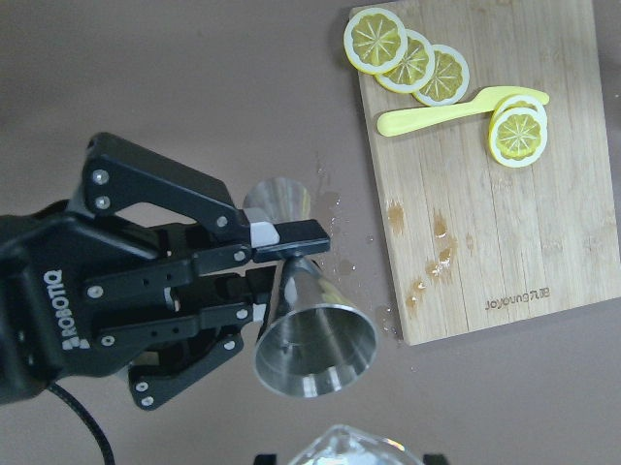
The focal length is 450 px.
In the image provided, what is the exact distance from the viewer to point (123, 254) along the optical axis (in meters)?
0.180

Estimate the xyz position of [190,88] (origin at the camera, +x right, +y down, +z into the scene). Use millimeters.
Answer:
(-111, -131, 413)

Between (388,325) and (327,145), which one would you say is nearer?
(327,145)

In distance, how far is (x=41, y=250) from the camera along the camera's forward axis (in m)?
0.170

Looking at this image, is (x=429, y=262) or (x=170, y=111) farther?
(x=429, y=262)

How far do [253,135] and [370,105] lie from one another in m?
0.113

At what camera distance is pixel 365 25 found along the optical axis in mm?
403

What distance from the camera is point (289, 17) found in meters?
0.416

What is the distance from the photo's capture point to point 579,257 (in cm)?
46.0

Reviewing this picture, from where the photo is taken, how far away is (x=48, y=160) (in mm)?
404

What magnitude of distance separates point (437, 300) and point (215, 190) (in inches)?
12.56

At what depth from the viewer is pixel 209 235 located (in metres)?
0.193

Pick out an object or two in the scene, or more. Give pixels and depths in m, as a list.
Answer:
- steel jigger [312,334]: 0.191 m

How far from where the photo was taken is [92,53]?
399 millimetres

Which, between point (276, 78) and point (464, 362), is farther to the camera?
point (464, 362)

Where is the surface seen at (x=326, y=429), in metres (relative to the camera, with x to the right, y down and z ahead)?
(0.015, 0.207, 0.466)

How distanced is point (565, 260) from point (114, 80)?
1.545ft

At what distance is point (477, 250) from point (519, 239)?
0.147 feet
